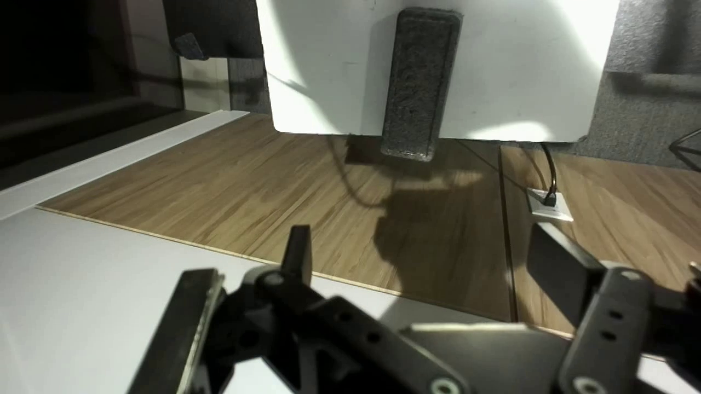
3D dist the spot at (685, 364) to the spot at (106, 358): 55.2 centimetres
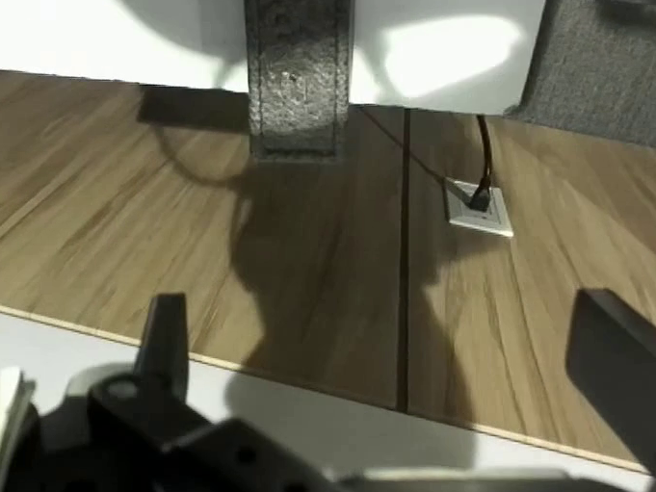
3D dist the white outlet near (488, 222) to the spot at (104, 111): 57.8 centimetres
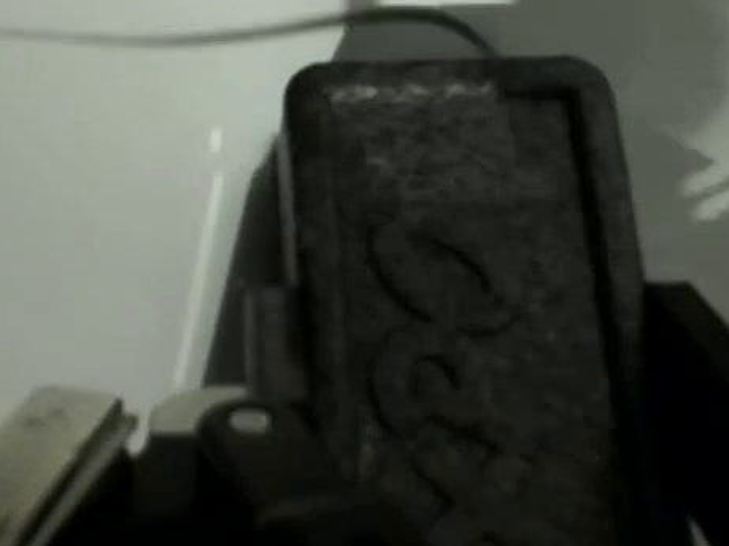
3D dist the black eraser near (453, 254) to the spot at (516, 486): 3.0 centimetres
